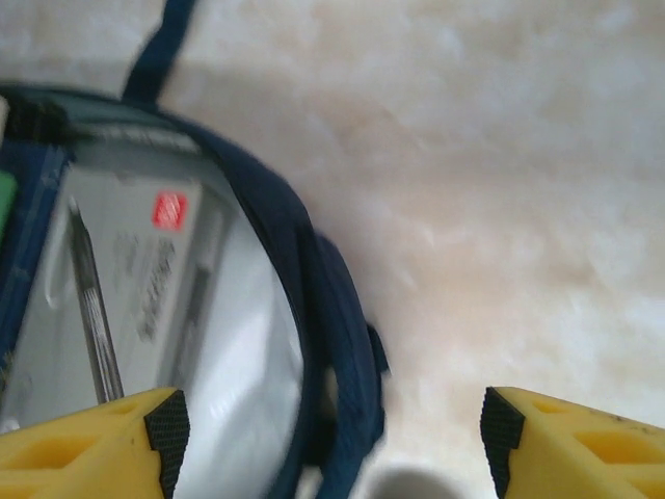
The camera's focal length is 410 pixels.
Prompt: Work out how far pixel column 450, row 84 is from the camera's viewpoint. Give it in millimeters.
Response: 220 mm

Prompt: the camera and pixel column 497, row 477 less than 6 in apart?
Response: Yep

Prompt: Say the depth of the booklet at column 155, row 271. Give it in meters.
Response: 0.19 m

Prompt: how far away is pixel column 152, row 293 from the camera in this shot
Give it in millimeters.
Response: 185 mm

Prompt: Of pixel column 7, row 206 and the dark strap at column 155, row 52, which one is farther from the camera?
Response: The dark strap at column 155, row 52

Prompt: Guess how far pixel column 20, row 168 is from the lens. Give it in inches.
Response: 8 in

